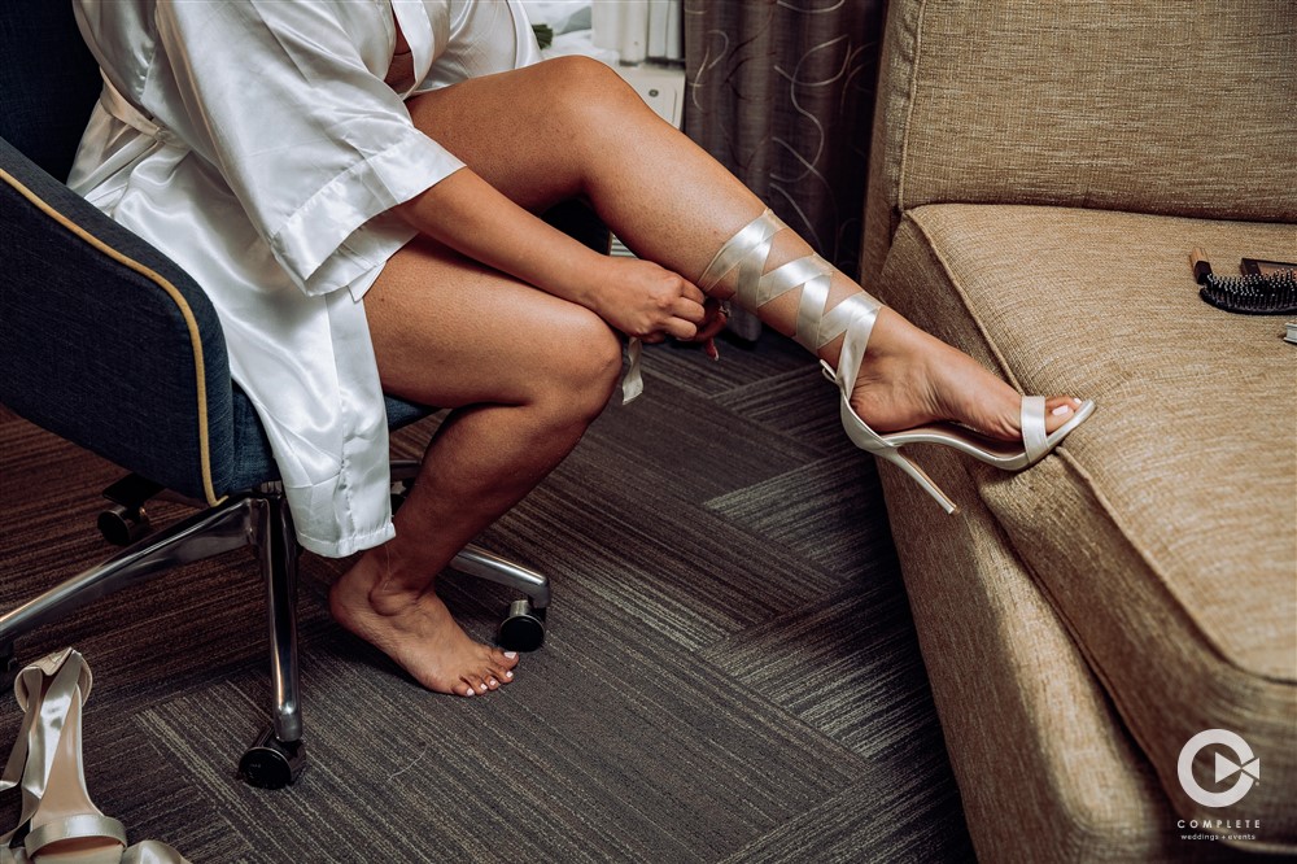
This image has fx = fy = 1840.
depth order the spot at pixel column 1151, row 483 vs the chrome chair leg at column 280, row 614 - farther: chrome chair leg at column 280, row 614
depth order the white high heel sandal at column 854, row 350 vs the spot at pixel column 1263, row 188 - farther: spot at pixel column 1263, row 188
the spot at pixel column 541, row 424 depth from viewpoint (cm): 170.1
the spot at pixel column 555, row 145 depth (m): 1.718
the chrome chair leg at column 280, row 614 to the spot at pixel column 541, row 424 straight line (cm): 32.0
